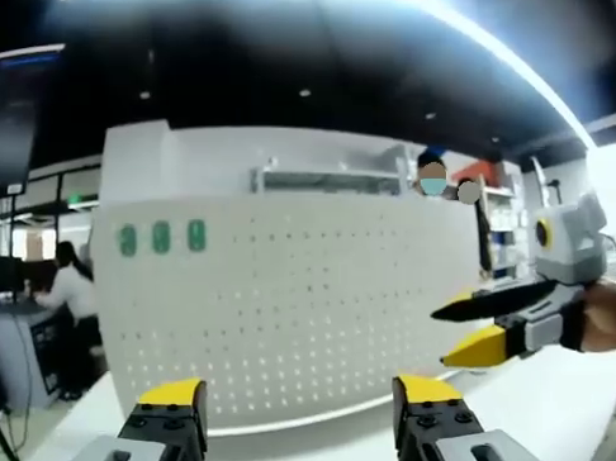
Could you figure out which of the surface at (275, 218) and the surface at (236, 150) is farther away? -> When the surface at (275, 218) and the surface at (236, 150) are compared by camera distance, the farther is the surface at (236, 150).
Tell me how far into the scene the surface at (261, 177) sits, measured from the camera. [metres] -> The depth of the surface at (261, 177) is 2.25 meters.
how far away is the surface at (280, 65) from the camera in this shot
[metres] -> In camera coordinates, the surface at (280, 65) has a depth of 2.11 meters.
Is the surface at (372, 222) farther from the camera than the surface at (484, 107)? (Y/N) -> N
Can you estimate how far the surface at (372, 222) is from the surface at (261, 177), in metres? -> Measured in 3D, the distance from the surface at (261, 177) to the surface at (372, 222) is 1.93 meters.
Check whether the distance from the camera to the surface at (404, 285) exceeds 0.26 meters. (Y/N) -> Y
